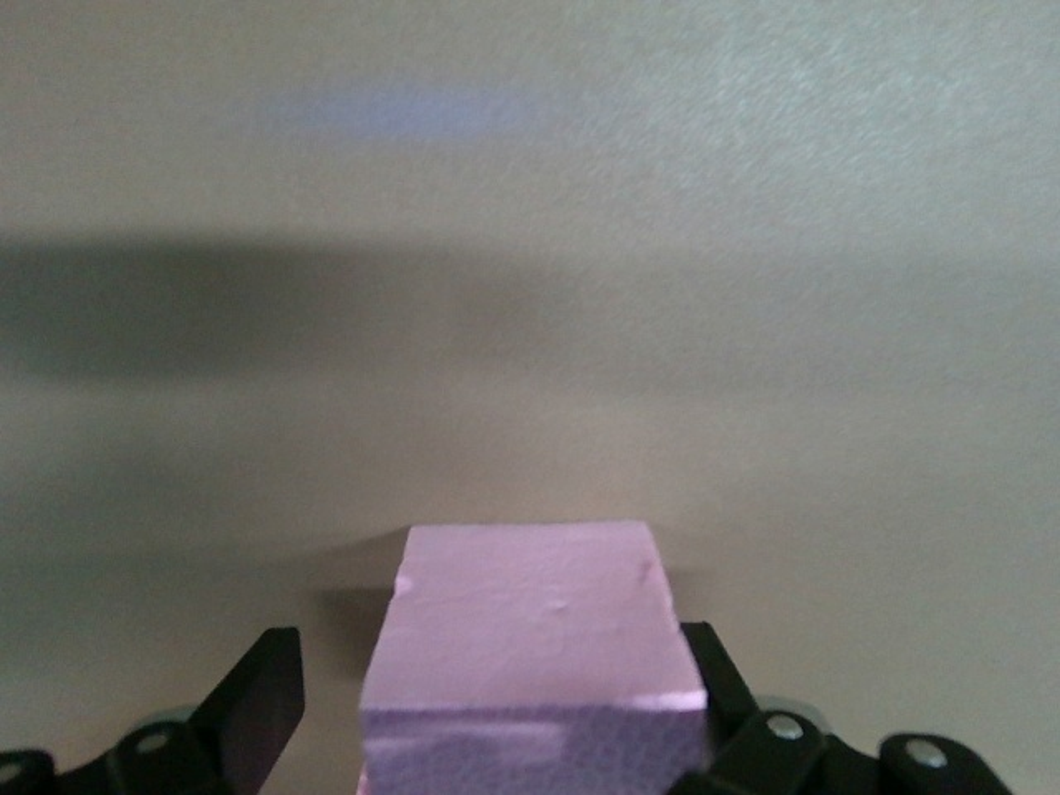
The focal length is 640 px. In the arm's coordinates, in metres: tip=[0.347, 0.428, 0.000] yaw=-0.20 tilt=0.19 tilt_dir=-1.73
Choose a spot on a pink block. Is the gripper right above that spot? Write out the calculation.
Pink block: pixel (530, 623)
Spot straight below the gripper: (492, 622)
Gap right in the picture ~ 0.010 m
Gap up in the picture ~ 0.026 m
Picture right, in the arm's axes = (cos(yaw), sin(yaw)) = (cos(-0.20), sin(-0.20)) = (0.980, -0.199)
Picture up, in the arm's axes = (-sin(yaw), cos(yaw)) = (0.199, 0.980)
Move = gap right * picture right + gap up * picture up = 0.010 * (0.980, -0.199) + 0.026 * (0.199, 0.980) = (0.015, 0.023) m
Goal = tip + move = (0.347, 0.428) + (0.015, 0.023) = (0.362, 0.451) m
Length of the move = sqrt(0.015**2 + 0.023**2) = 0.027 m
Lined up (within 0.02 m)? 0.027 >= 0.02, so no
